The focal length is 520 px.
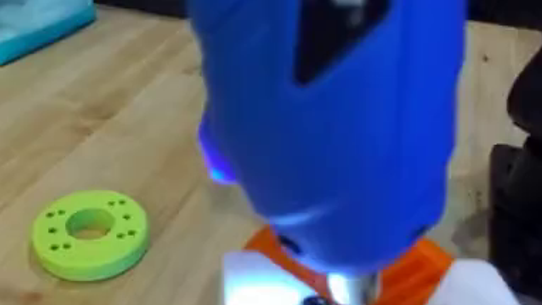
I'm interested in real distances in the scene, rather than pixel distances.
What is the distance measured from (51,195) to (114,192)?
6.4cm

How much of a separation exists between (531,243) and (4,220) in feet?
1.368

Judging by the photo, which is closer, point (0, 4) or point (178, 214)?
point (178, 214)

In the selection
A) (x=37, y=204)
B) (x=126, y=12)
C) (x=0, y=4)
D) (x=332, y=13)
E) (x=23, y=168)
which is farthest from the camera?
(x=126, y=12)

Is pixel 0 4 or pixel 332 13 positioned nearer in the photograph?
pixel 332 13

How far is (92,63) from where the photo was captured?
655 mm

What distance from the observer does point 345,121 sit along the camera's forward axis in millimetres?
101

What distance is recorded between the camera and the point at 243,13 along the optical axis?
0.313 feet

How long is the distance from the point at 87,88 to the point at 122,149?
0.459 feet

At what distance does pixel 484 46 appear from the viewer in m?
0.802

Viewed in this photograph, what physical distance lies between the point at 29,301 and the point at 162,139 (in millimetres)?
227

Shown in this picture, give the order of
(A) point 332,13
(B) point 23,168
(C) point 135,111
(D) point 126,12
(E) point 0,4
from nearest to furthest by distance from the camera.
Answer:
(A) point 332,13 < (B) point 23,168 < (C) point 135,111 < (E) point 0,4 < (D) point 126,12

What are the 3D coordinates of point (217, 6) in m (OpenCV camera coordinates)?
(-0.010, -0.027, 0.096)

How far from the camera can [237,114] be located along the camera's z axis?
0.345 feet

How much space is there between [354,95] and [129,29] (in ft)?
2.363

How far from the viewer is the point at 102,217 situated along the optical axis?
396mm

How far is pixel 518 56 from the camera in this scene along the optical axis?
0.779 meters

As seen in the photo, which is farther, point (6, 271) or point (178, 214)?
point (178, 214)

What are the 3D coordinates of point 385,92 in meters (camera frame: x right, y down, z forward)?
(0.020, -0.011, 0.099)

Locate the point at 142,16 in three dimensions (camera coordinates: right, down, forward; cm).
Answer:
(-20.2, -21.4, 80.8)

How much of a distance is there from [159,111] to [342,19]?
19.41 inches

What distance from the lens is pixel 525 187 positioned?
43.2 centimetres

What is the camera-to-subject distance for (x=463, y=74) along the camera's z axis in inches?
28.12
